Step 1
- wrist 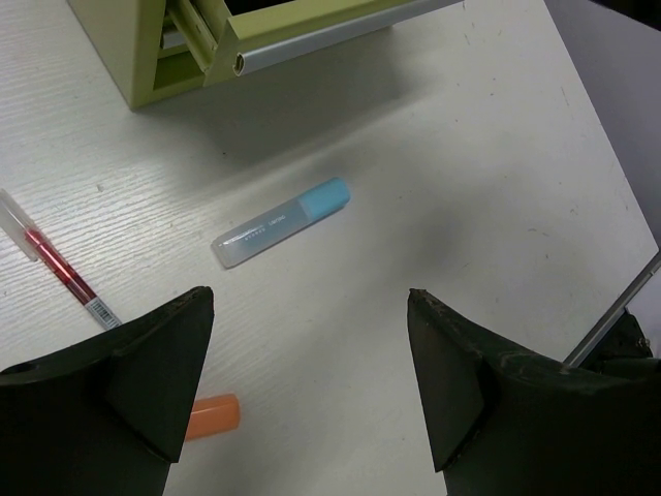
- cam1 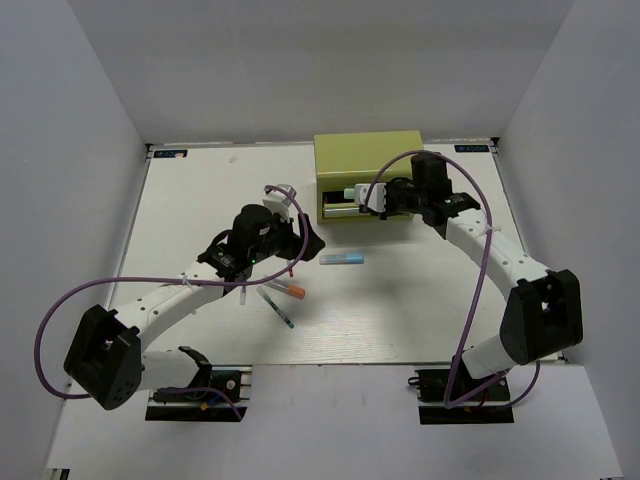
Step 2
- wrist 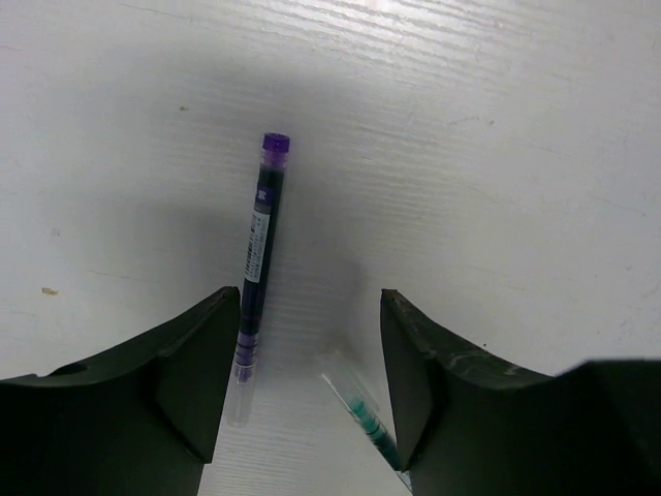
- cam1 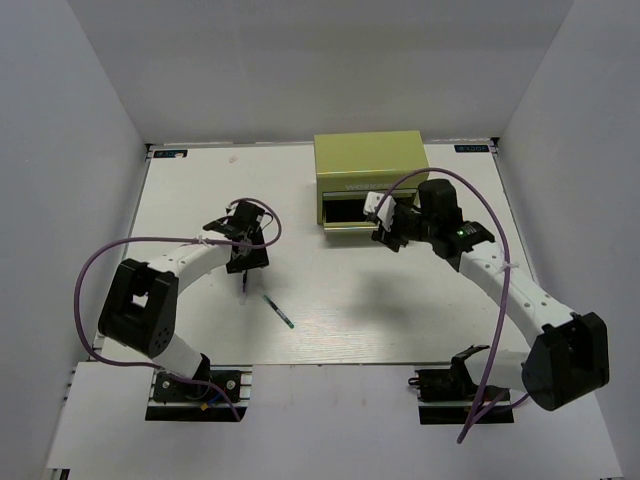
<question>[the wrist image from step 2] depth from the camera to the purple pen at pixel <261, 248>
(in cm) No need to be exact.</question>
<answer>16</answer>
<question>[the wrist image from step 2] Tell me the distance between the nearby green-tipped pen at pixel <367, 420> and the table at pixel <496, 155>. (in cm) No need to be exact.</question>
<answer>14</answer>
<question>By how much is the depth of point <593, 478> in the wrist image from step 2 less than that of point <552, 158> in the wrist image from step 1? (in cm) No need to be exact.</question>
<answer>46</answer>
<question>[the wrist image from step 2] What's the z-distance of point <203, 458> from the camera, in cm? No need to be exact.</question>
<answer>11</answer>
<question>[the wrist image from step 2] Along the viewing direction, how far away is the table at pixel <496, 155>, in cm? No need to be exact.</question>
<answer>15</answer>
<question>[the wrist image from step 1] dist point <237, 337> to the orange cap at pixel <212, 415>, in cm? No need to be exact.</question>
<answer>5</answer>
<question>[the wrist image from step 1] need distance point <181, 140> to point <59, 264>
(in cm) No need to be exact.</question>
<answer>12</answer>
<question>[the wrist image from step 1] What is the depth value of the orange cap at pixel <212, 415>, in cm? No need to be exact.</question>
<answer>26</answer>
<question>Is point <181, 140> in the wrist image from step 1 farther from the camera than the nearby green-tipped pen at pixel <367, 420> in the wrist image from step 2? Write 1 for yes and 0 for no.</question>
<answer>1</answer>
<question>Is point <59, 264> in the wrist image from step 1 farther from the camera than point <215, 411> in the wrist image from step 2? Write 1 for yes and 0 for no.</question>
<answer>1</answer>
